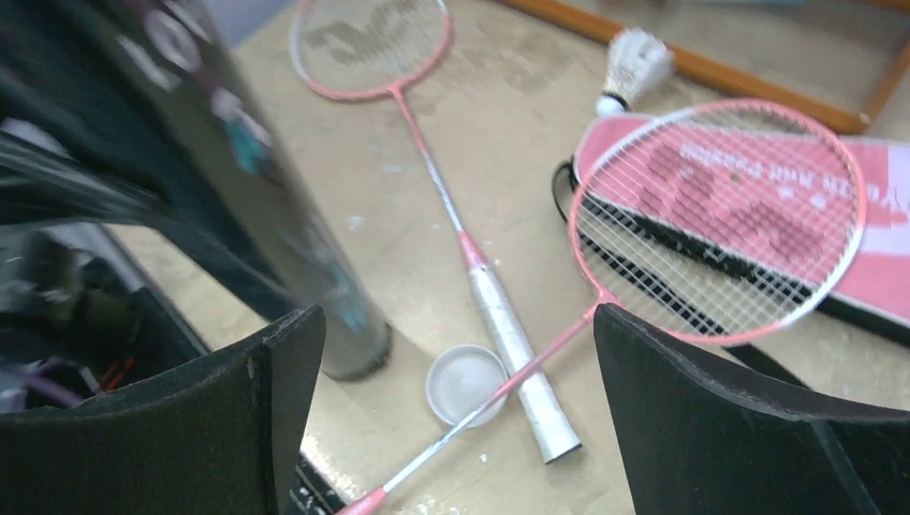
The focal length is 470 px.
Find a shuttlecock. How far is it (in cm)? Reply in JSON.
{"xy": [640, 58], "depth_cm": 43.5}
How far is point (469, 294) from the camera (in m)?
0.415
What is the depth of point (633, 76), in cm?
44.1
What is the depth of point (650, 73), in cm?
43.7
